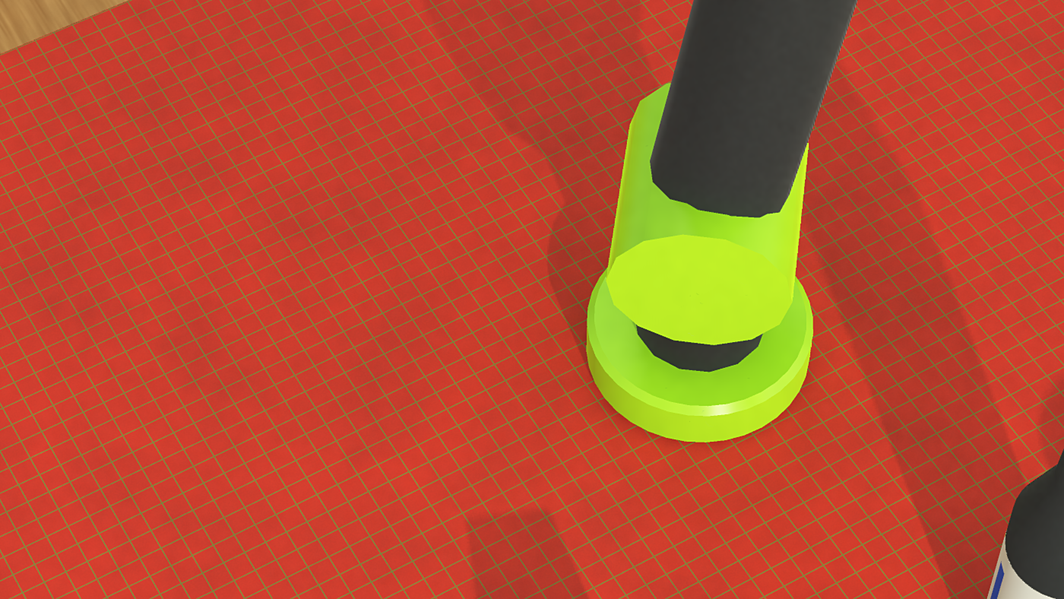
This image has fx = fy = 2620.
**Question:** Give the depth of point x=197, y=49 relative to the camera. Reply in plain English.
**Answer:** It's 5.4 ft away.

**Question:** How far from the camera would you say point x=755, y=281 is? Reply in plain English.
**Answer:** Estimated at 4.4 ft.

**Question:** How long would a straight line from point x=749, y=81 to point x=1053, y=551 be? Reply in plain English.
**Answer:** 0.9 ft

**Question:** please estimate depth for point x=479, y=26
Reply in plain English.
**Answer:** That's 5.4 ft.

